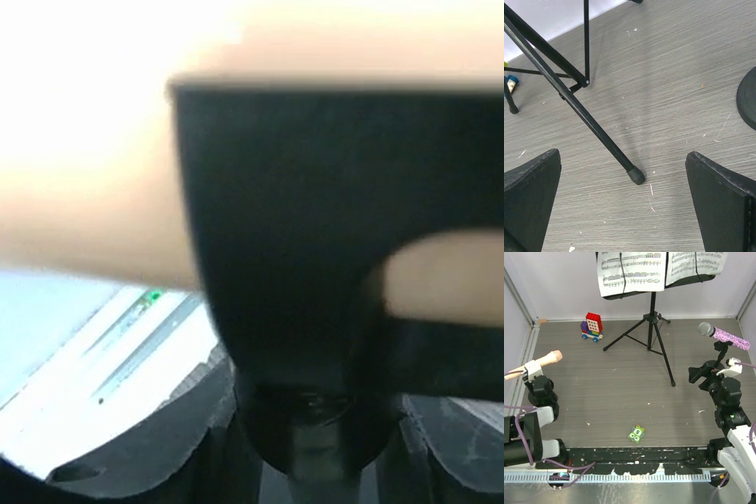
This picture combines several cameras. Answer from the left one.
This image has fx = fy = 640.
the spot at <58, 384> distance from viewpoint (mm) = 277
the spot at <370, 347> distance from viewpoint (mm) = 61
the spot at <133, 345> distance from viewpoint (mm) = 277
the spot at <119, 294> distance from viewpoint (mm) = 297
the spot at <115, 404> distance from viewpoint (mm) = 263
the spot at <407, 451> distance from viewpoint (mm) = 92
